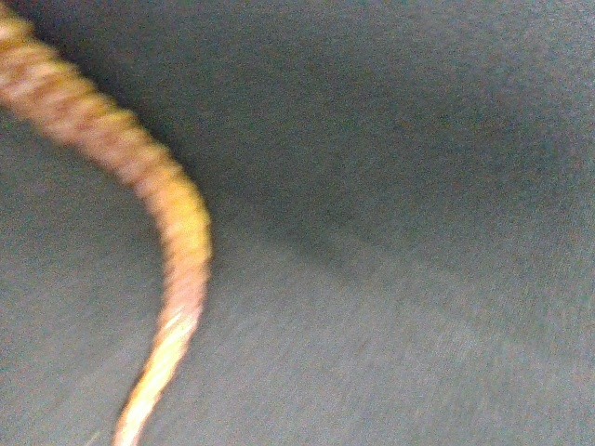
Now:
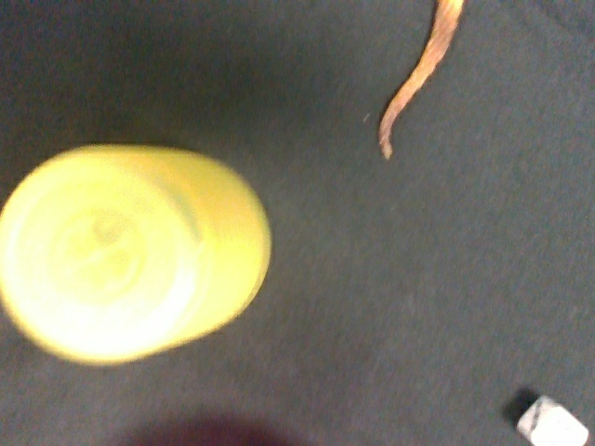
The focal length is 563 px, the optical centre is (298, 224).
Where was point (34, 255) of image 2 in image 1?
out of view
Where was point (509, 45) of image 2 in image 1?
[296, 303]
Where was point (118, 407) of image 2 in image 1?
out of view
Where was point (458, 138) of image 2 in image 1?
out of view
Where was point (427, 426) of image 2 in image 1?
out of view
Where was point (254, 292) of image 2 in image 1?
out of view
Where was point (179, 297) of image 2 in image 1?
out of view
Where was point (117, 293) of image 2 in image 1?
out of view
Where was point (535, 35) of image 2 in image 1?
[333, 280]
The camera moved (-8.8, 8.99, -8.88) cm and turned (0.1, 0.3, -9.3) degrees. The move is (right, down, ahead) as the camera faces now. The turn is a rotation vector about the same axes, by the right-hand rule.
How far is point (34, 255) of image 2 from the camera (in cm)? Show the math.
Same point in image 1: out of view, so can't triangulate
Depth by eye ≈ 14.4 cm
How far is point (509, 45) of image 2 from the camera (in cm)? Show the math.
Same point in image 1: (296, 303)
Lens distortion: small
Corrected for the turn = (296, 303) rotated by (-0.1, -0.3, 9.3) degrees = (280, 302)
Parallax in y = 302 − 45 = 257 px
Pixels from centre = 302 − 224 = 78 px
Depth = (focal length × move down − pixels from centre × move ahead) / parallax = (563 × 8.99 − 78 × (-8.88)) / 257 = (5061.37 − (-692.64)) / 257 = 5754.01 / 257 = 22.4 cm
